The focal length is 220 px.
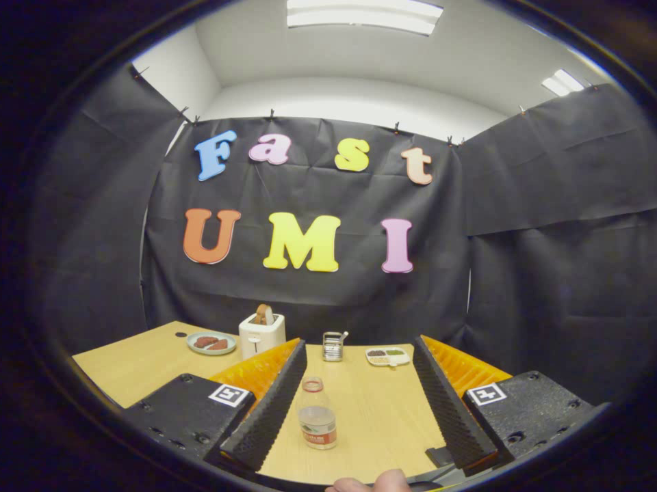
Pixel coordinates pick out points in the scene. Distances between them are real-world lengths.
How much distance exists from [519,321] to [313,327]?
90.3cm

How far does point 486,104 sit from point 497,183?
1.90m

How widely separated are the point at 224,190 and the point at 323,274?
727 millimetres

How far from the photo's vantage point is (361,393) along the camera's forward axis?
1.472ft

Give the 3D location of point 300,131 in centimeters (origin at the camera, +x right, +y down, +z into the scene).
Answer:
(-19.4, -78.6, 118.3)

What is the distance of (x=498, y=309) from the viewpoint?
0.76 m

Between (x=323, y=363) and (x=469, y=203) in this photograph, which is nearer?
(x=323, y=363)

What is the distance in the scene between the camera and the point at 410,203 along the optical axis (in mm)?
1059

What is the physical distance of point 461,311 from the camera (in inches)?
36.72

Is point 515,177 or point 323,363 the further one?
point 515,177

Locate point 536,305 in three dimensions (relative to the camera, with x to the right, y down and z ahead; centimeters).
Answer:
(81.6, 26.7, 57.2)

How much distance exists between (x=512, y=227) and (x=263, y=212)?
117.5 cm

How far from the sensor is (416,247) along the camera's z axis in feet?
3.29

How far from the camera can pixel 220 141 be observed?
3.854 feet

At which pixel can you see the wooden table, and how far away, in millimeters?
(379, 410), 367 millimeters

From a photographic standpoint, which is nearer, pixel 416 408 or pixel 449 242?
pixel 416 408

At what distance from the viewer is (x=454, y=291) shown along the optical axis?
949mm

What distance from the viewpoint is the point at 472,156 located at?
1.04m
